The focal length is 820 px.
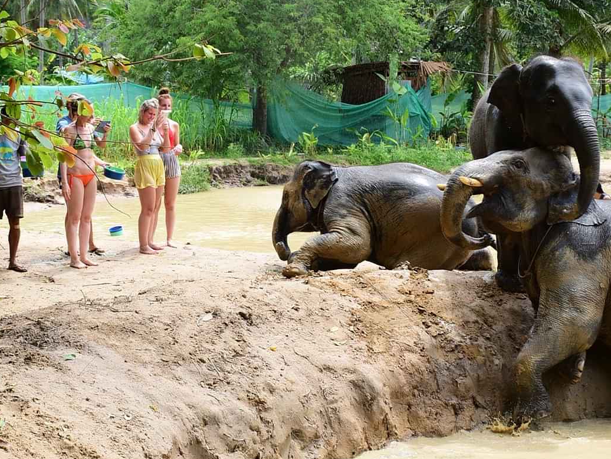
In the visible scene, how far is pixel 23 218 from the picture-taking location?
14.0 metres

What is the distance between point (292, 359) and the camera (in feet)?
14.9

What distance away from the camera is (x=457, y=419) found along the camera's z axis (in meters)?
4.91

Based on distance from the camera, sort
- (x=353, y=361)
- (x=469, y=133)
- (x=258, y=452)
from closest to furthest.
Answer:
(x=258, y=452)
(x=353, y=361)
(x=469, y=133)

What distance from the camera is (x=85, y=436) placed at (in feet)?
10.8

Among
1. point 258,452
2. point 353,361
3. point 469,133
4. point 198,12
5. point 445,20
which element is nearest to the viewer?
point 258,452

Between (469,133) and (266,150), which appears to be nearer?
(469,133)

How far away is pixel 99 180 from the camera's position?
3.79m

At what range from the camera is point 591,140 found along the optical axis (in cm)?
468

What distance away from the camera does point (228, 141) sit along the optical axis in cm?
2409

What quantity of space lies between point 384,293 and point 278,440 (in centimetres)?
161

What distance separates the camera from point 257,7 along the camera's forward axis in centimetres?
2328

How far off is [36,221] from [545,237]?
10.4 meters

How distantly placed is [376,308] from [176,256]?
4.46 metres

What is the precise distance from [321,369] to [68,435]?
1661 millimetres

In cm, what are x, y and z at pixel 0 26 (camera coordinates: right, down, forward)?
(-114, -76, 307)

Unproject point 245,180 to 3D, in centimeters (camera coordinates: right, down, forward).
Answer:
(-152, -125, 2093)

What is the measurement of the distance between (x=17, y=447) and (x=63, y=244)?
748cm

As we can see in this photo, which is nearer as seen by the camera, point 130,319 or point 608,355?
point 130,319

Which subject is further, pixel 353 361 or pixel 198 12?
pixel 198 12

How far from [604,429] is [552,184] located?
1501mm

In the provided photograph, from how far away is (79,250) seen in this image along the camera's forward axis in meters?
8.78

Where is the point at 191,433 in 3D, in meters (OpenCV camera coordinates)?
(-0.51, 0.91, 3.72)
